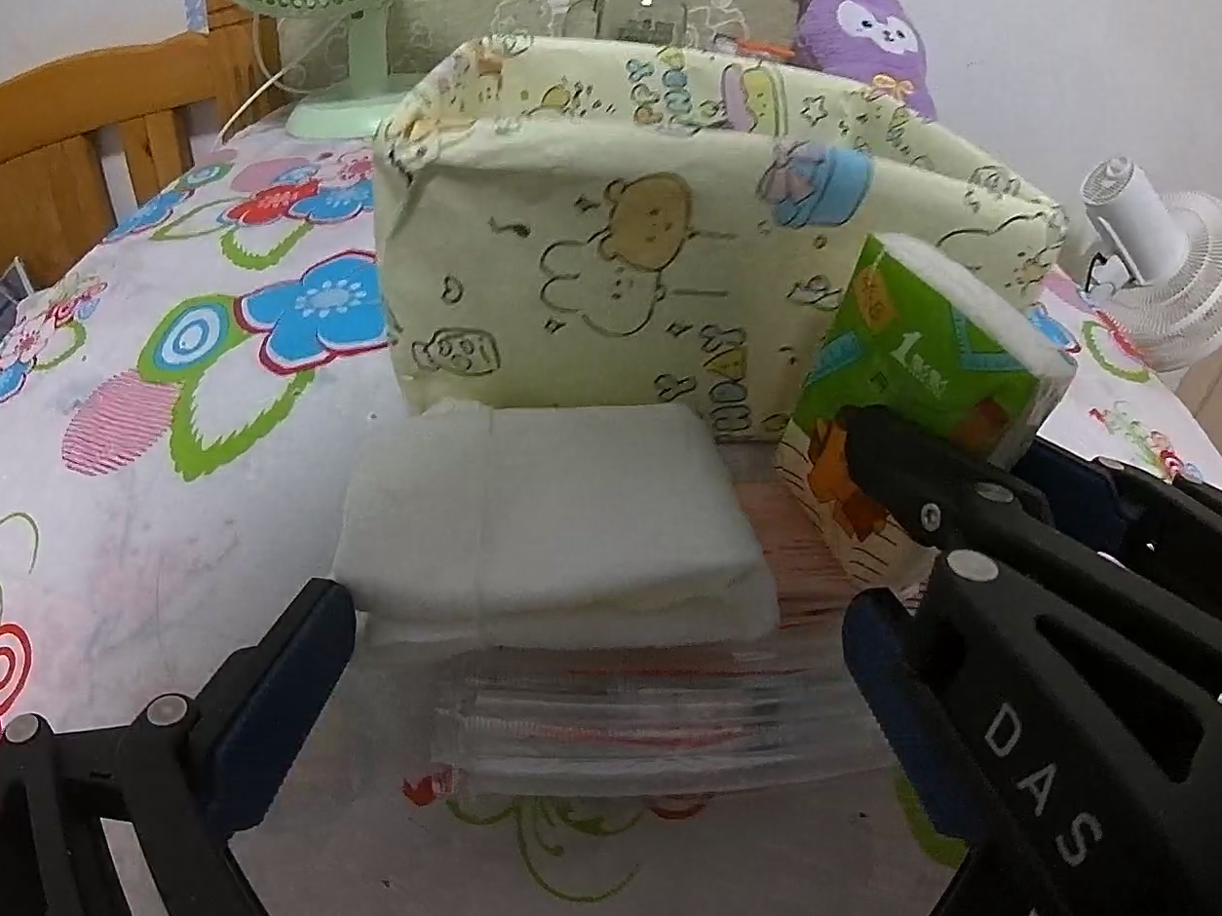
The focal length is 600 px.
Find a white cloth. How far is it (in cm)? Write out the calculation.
Location: (599, 526)
Endpoints: (343, 530), (748, 523)
Span in the image = √((748 − 343)² + (530 − 523)²) = 405 px
True span ≈ 8.2 cm
Depth = focal length × true span ÷ span in the image = 600 × 8.2 ÷ 405 = 12.1 cm
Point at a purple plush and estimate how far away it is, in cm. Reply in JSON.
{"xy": [854, 29], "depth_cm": 44.1}
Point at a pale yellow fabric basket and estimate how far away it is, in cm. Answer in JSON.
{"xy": [604, 223], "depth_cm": 12.9}
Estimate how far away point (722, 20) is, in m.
0.522
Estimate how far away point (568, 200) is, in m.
0.124
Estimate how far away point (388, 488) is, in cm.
12.0
